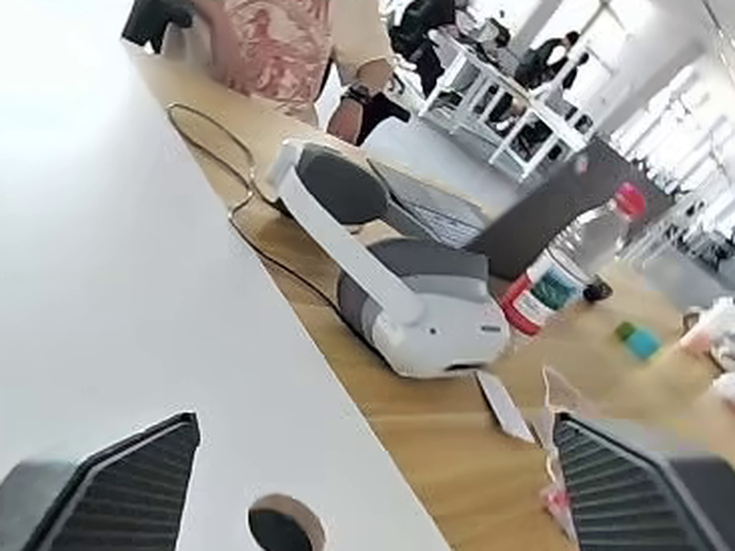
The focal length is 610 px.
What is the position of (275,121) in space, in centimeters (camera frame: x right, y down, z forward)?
(-12.3, -20.2, 87.7)

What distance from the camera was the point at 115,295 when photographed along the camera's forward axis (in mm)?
393

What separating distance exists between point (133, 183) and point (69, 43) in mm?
229

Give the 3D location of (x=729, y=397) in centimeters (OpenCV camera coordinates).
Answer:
(74.8, 24.9, 121.3)

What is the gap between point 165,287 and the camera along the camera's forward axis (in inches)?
16.84

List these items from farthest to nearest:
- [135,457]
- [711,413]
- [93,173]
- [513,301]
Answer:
1. [711,413]
2. [513,301]
3. [93,173]
4. [135,457]

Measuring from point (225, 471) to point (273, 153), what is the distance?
502mm

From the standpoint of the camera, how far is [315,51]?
45.96 inches

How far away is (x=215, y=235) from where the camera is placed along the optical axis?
0.528 m

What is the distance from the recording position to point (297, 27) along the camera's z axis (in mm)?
1139

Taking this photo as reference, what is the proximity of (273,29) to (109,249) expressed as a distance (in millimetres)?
792

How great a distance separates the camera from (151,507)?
0.277 ft

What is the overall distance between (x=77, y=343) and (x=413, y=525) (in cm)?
23.1

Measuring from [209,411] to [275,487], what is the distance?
61mm

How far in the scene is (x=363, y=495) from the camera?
1.221 feet

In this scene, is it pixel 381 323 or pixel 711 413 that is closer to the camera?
pixel 381 323

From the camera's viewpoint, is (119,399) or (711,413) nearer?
(119,399)

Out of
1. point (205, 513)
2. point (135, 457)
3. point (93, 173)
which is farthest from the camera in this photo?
point (93, 173)

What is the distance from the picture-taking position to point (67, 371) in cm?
32.2

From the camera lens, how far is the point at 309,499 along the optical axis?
0.343 meters

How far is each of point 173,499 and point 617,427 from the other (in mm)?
69

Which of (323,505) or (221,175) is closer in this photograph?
(323,505)

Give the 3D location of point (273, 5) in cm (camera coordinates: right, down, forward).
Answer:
(-15.4, -43.8, 111.7)
